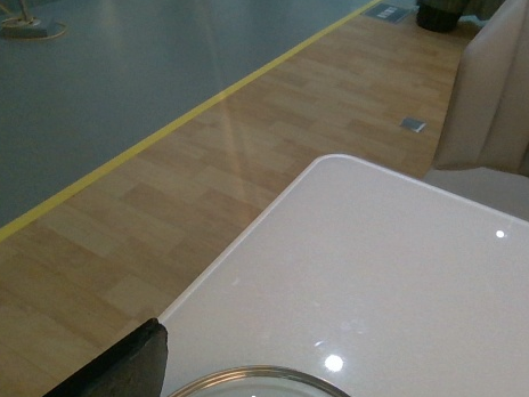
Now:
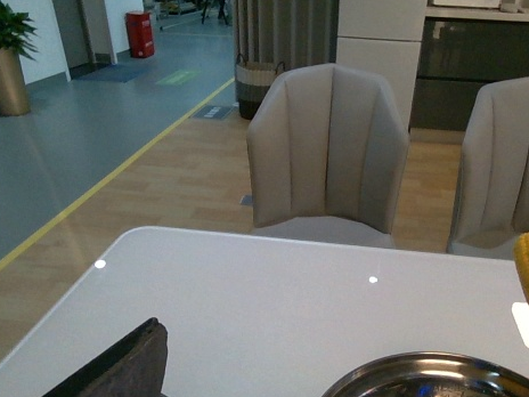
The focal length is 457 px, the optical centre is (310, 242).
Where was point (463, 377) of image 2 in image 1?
out of view
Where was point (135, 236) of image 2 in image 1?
[332, 165]
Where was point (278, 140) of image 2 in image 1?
[496, 71]
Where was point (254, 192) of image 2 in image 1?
[443, 125]
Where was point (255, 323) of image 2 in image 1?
[481, 334]
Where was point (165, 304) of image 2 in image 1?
[368, 270]
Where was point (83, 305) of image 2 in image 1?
[273, 243]
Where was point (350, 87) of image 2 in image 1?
out of view
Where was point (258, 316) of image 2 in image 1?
[484, 324]
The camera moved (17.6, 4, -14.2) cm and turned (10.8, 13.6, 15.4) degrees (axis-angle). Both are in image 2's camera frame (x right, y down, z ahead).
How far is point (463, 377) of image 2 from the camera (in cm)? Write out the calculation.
In image 1: out of view, so can't triangulate
Estimated depth: about 37.6 cm
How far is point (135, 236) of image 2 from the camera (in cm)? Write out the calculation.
In image 1: (332, 165)
Lens distortion: small
With the camera's turn undone = (332, 165) rotated by (-10.8, -13.6, -15.4) degrees = (214, 262)
Parallax in x = 214 - 135 = 79 px
Pixels from centre = 214 - 310 = -96 px
Depth = (focal length * move right - pixels from centre * move ahead) / parallax = (457 * 17.6 - (-96) * (-14.2)) / 79 = (8043.2 - 1363.2) / 79 = 6680 / 79 = 84.6 cm
